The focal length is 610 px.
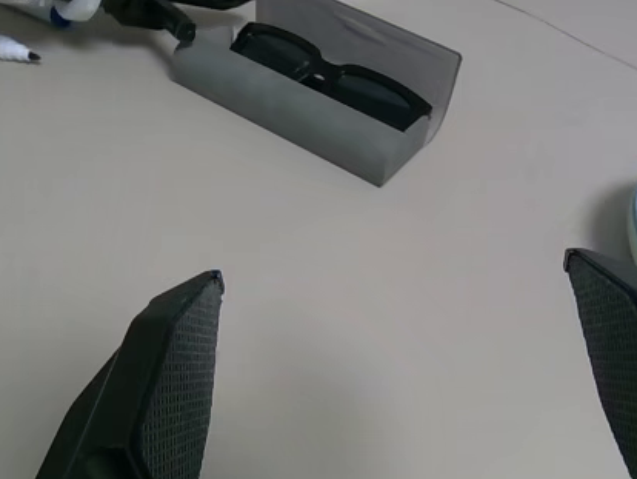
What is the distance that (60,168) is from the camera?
0.321m

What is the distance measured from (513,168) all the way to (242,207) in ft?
0.610

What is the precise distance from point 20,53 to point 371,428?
0.312 metres

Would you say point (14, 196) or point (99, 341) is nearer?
point (99, 341)

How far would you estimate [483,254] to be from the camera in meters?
0.327

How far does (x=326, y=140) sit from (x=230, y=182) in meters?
0.063

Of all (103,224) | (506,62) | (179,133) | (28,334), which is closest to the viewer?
(28,334)

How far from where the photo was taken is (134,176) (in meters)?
0.326

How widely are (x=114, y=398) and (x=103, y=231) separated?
0.717ft

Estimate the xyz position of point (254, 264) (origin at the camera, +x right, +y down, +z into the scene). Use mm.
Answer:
(-31, 12, 294)

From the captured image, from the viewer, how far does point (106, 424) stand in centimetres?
8.5

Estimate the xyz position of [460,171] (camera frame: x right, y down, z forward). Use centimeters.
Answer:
(9.0, -4.3, 38.1)

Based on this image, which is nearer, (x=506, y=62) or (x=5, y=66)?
(x=5, y=66)

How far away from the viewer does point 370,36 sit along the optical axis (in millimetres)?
389

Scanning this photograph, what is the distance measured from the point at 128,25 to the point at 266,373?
0.264 m

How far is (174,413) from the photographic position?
9.8 cm

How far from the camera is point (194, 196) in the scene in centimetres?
32.3

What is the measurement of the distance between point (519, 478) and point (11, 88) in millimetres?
344

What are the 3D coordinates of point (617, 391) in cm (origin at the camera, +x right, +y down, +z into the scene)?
(5.3, 2.7, 10.3)

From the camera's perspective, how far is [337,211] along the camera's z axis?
0.332m

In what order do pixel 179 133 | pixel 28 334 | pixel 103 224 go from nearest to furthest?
pixel 28 334 < pixel 103 224 < pixel 179 133

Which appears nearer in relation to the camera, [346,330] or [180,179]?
[346,330]

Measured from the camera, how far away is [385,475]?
226 millimetres
